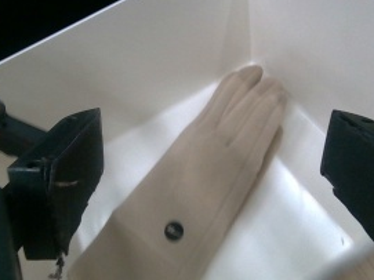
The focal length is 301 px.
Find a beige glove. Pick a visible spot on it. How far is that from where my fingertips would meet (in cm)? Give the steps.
Where the fingertips would meet: at (206, 131), depth ≈ 11.2 cm
Beige glove: at (208, 161), depth ≈ 24.7 cm
Forward = object depth − fingertip depth = 24.7 − 11.2 = 13.5 cm
Right of the fingertips ≈ 1.3 cm
Down from the fingertips ≈ 3.3 cm
Distance = √(forward² + right² + down²) = √(13.5² + 1.3² + 3.3²) = 14.0 cm
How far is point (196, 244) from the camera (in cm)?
22.7
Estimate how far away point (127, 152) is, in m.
0.31
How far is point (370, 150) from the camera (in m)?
0.07
